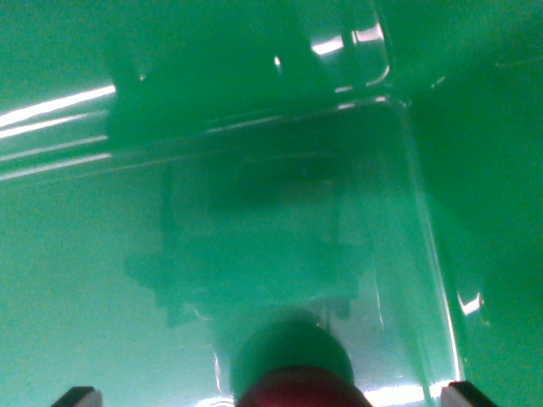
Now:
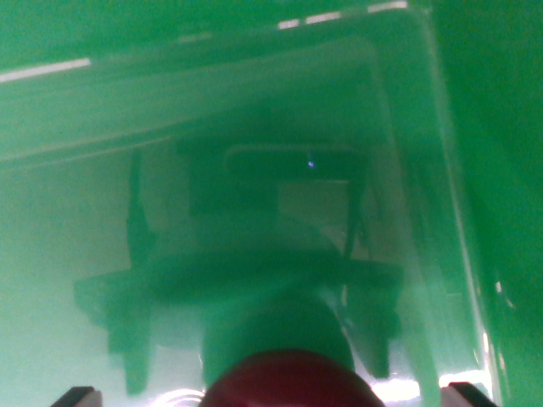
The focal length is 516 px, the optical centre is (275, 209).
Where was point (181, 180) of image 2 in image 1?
[216, 234]
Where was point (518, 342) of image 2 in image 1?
[479, 357]
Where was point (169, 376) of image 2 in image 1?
[208, 386]
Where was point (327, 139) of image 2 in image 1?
[328, 200]
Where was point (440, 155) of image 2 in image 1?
[417, 211]
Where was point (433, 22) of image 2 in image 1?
[408, 110]
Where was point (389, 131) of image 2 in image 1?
[376, 193]
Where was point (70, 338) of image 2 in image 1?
[133, 357]
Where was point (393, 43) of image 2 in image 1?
[377, 126]
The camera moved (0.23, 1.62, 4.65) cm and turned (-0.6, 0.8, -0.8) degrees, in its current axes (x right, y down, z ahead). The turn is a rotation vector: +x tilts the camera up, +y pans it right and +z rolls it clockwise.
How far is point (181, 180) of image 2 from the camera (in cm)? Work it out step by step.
In image 1: (216, 234)
Lens distortion: small
Corrected for the turn = (216, 234) rotated by (0.6, -0.8, 0.8) degrees = (208, 228)
Shift in y = 228 - 180 = 48 px
Pixels from centre = 228 - 209 = 19 px
Depth = (focal length · move down - pixels from centre · move ahead) / shift = (516 · 1.62 - 19 · 4.65) / 48 = (835.92 - 88.35) / 48 = 747.57 / 48 = 15.6 cm
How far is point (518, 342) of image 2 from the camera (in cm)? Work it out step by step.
In image 1: (479, 357)
Lens distortion: small
Corrected for the turn = (479, 357) rotated by (0.6, -0.8, 0.8) degrees = (468, 353)
Shift in x = 468 - 518 = -50 px
Pixels from centre = 468 - 275 = 193 px
Depth = (focal length · move right - pixels from centre · move ahead) / shift = (516 · 0.23 - 193 · 4.65) / (-50) = (118.68 - 897.45) / (-50) = -778.77 / (-50) = 15.6 cm
